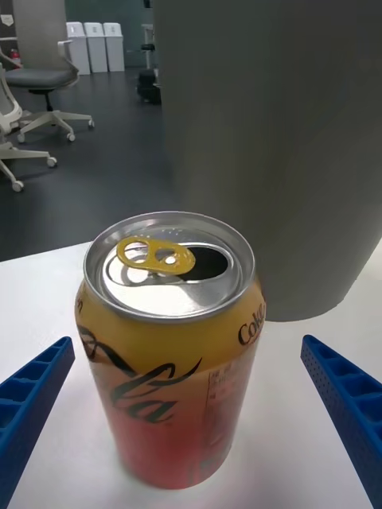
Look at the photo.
Check whether the width of the can is under 7.4 centimetres.
Options: No | Yes

Yes

Find the distance between the can and the camera.
Options: 2.2 centimetres | 8.5 centimetres | 4.3 centimetres

8.5 centimetres

